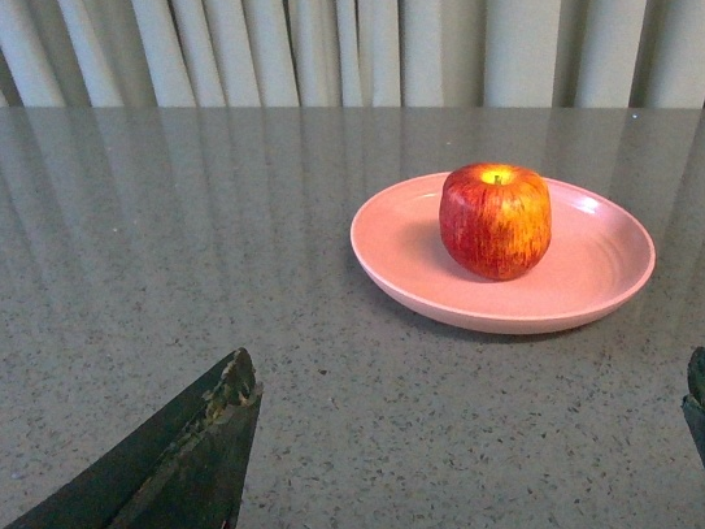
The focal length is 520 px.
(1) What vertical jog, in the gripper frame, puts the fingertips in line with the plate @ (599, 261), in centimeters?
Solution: Down: 11.4 cm.
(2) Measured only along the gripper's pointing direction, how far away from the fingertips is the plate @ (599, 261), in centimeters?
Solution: 22.0 cm.
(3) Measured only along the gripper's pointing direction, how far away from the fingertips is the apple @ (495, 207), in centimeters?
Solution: 19.2 cm.
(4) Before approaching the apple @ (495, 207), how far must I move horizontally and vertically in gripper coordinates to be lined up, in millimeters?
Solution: Right: 38 mm and down: 60 mm.
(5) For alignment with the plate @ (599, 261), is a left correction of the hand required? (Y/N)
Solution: N.
